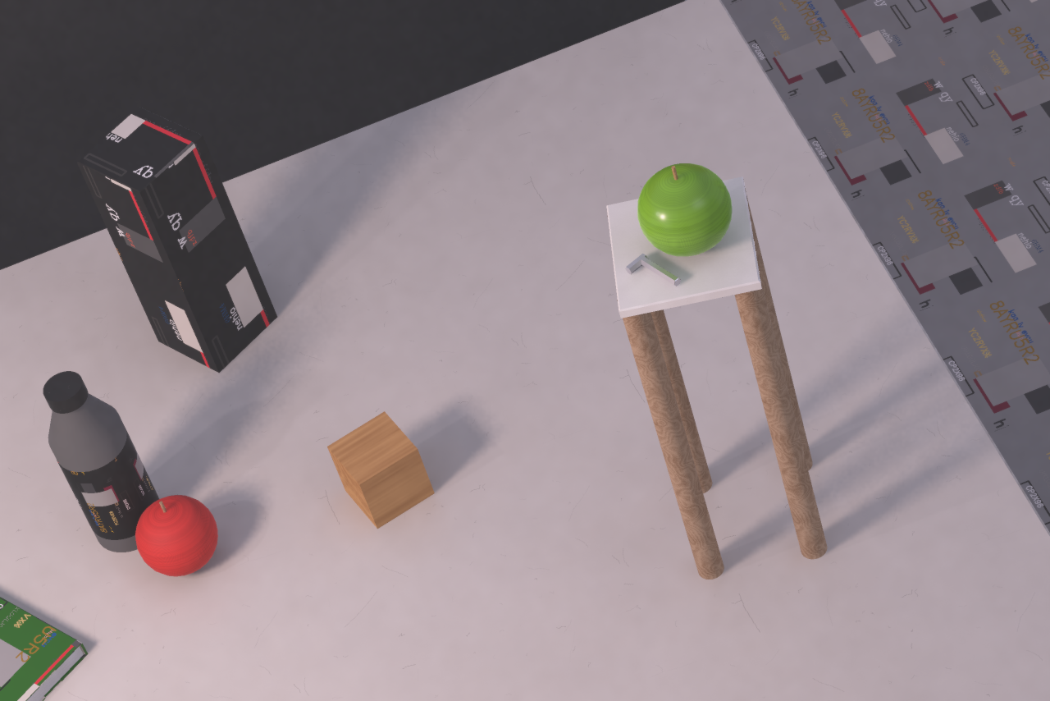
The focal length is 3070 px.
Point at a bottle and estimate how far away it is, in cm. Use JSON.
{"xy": [98, 461], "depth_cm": 224.8}
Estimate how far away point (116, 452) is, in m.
2.254
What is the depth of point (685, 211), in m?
1.953
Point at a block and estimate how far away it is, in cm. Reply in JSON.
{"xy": [381, 469], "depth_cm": 224.5}
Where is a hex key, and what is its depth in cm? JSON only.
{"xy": [652, 268], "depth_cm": 198.7}
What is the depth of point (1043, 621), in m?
2.077
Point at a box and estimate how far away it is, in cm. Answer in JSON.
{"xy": [178, 238], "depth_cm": 233.7}
